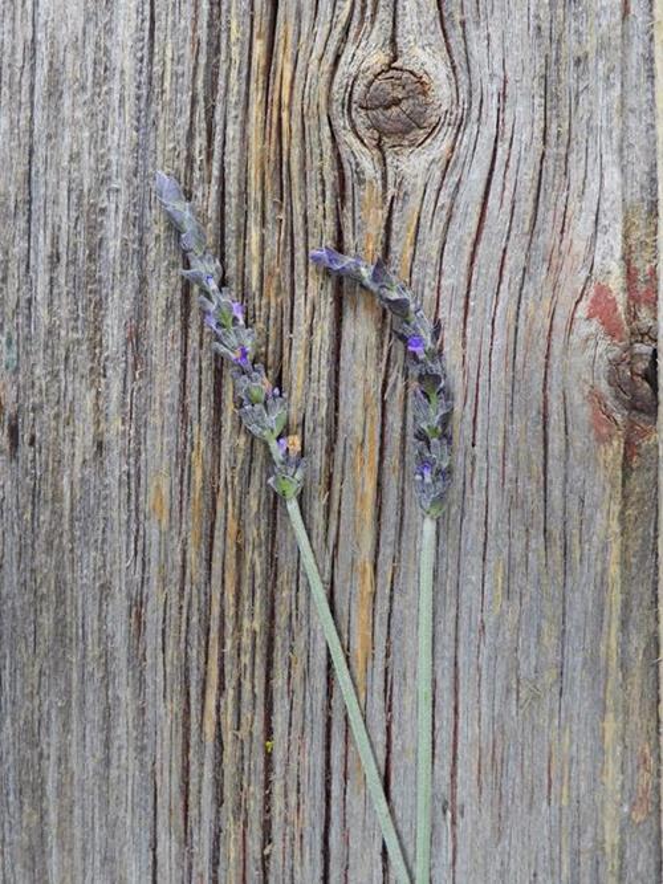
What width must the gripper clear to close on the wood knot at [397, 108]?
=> 0.7 inches
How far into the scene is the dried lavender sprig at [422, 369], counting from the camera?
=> 11.8 inches
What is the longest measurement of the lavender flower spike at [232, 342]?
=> 3.1 inches
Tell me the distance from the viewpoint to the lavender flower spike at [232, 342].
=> 12.1 inches
